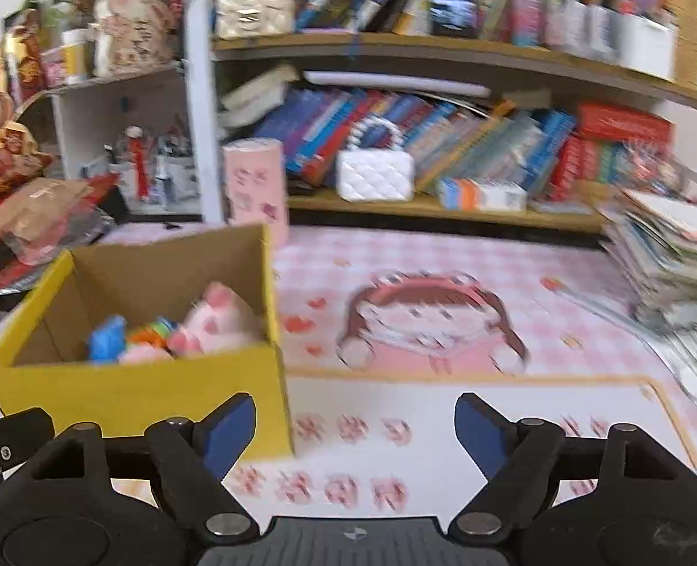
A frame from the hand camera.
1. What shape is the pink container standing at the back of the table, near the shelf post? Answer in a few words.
An upright cylinder
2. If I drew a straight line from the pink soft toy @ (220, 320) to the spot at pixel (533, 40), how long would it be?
About 65.5cm, straight-line.
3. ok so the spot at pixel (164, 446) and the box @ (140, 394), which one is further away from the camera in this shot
The box @ (140, 394) is more distant.
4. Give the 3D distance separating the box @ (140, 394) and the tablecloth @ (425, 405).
24.9cm
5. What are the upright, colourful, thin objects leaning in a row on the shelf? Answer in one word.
Books
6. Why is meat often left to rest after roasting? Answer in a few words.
So it keeps its juices
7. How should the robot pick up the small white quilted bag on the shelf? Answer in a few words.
Gently, by its beaded handle
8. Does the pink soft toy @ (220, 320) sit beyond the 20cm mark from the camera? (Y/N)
Y
